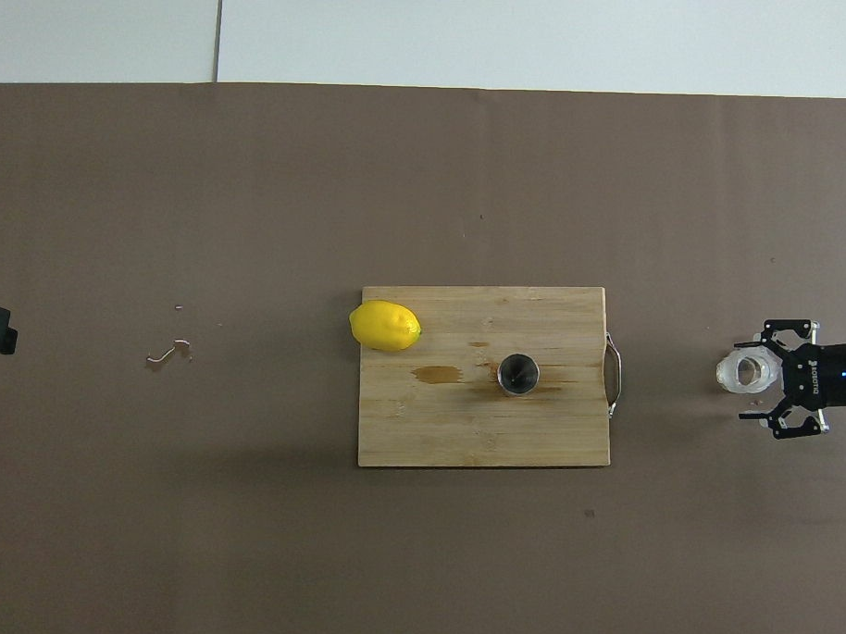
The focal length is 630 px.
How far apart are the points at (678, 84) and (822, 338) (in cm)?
42.2
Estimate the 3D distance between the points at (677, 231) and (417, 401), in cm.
43.6
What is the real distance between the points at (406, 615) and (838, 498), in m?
0.60
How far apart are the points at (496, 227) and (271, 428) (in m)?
0.41
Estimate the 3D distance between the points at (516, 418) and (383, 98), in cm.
50.2
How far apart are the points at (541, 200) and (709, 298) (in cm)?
27.5
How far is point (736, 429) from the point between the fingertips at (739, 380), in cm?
6.7
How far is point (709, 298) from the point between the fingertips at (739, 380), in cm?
12.1
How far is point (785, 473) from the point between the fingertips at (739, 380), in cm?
13.8
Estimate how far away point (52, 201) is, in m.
0.90
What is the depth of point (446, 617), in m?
0.82
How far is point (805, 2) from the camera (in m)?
0.97
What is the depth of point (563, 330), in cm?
86.3
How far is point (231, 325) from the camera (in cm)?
87.9
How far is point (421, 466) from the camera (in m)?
0.85
